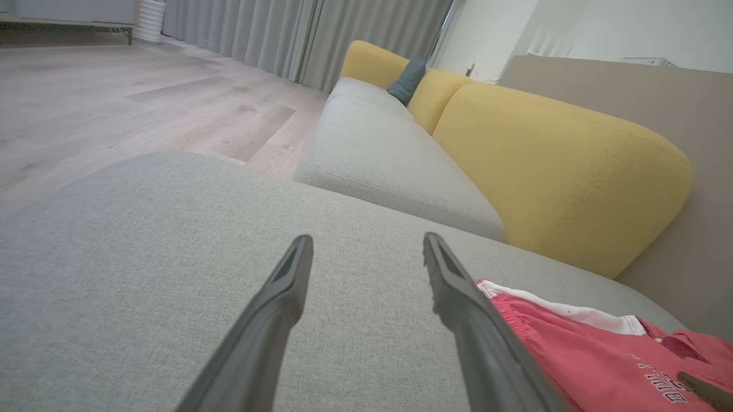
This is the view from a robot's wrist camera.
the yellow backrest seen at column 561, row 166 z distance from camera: 67.9 cm
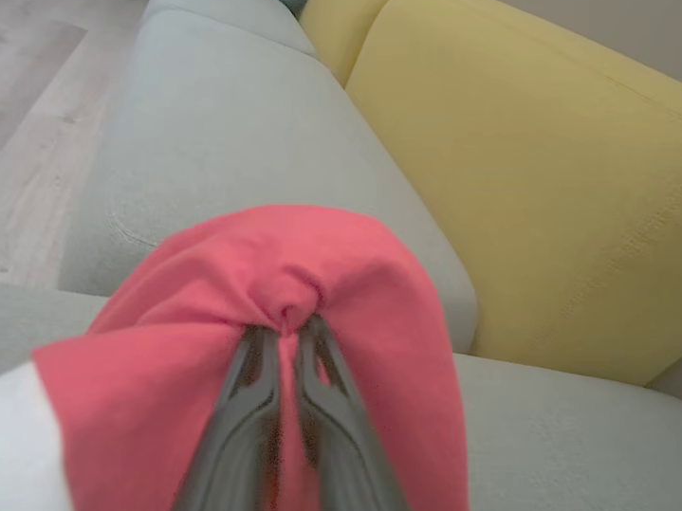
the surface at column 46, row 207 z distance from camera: 93.6 cm
